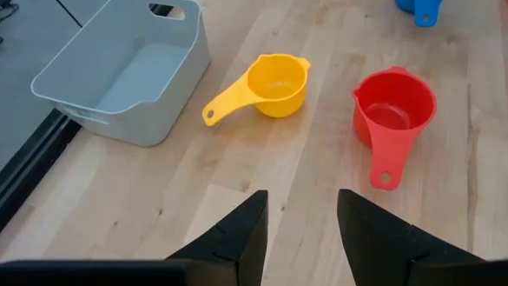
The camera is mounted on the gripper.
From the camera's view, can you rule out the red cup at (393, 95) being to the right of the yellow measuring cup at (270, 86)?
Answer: no
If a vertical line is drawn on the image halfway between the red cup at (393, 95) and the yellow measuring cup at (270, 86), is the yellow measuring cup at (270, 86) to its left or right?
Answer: left
